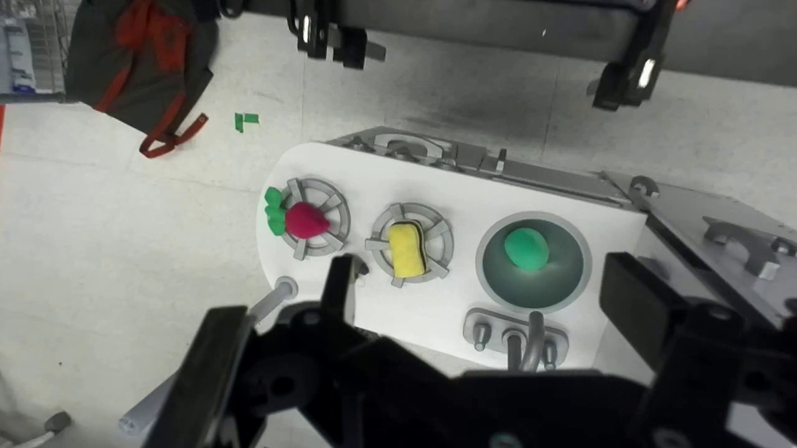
I need to know whether the yellow sponge-like toy seen at (406, 251) is too wide for fingers that open to 3cm. Is it?
[a] No
[b] Yes
b

Would the gripper, opening to 10cm, be too small for the green plushy seen at (526, 249)?
[a] Yes
[b] No
b

In terms of the image's left and right, which way does the yellow sponge-like toy seen at (406, 251) go to reach the grey round sink seen at (560, 277)?
[a] left
[b] right
b

The green plushy seen at (526, 249) is the destination. Which way should the yellow sponge-like toy seen at (406, 251) be pushed: left or right?
[a] left
[b] right
b

Which side of the image would the yellow sponge-like toy seen at (406, 251) move toward on its way to the grey faucet seen at (533, 341), the left or the right?
[a] right
[b] left
a

Which vertical direction in the frame gets the yellow sponge-like toy seen at (406, 251) over to the grey faucet seen at (533, 341)?
[a] down
[b] up
a

quick one: in the image, would the green plushy seen at (526, 249) go down or up to get to the grey faucet seen at (533, 341)?
[a] down
[b] up
a

